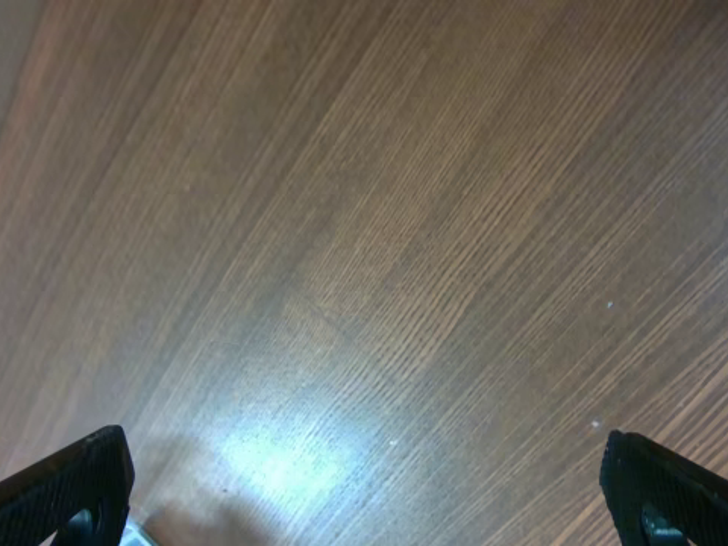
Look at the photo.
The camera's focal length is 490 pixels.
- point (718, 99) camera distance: 9.2 inches
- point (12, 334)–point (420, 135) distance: 15.1 inches
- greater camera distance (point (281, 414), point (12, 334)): point (12, 334)
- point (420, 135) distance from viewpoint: 11.3 inches
